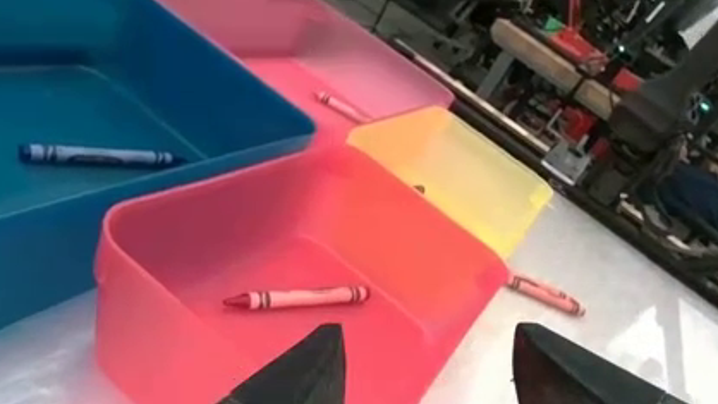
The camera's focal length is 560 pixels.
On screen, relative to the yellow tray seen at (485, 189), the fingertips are lower.
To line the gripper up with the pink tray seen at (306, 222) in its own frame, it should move 57 millimetres left and 47 millimetres down.
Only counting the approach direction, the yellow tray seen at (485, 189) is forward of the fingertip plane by 408 millimetres.
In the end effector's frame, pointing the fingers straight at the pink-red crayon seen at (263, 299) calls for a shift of 71 millimetres left and 67 millimetres down.
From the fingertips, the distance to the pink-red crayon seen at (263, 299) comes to 199 millimetres.
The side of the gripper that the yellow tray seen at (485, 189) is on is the right.
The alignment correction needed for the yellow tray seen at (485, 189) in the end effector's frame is 87 millimetres right and 63 millimetres down.
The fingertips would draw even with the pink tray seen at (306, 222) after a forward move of 248 millimetres.
